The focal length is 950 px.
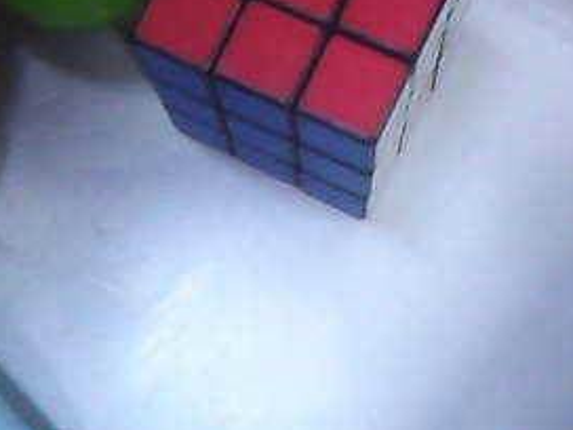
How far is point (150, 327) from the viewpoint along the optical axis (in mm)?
245

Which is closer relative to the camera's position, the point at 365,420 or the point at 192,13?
the point at 192,13

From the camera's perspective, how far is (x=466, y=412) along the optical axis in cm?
23.4

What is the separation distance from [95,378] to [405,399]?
80 mm

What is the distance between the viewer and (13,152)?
259 mm

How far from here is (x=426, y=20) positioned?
198mm

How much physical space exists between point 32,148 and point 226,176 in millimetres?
53

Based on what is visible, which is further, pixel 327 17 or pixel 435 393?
pixel 435 393

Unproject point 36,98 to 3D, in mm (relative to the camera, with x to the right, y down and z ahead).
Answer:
(-67, -31, 262)

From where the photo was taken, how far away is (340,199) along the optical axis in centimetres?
23.7

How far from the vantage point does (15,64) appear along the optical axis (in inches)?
10.40

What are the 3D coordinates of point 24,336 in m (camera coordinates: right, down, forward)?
(-0.068, 0.032, 0.247)

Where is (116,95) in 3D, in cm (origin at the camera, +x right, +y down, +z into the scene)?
(-4.5, -3.1, 26.0)

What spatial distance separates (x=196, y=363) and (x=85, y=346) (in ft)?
0.097

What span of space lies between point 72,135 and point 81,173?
1.1cm

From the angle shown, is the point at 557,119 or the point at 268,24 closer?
the point at 268,24

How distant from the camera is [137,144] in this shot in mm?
257

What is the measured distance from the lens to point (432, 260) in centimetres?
24.4

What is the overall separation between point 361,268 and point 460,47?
0.063m

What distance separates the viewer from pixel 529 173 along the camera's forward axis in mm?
247

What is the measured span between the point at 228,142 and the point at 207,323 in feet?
0.153
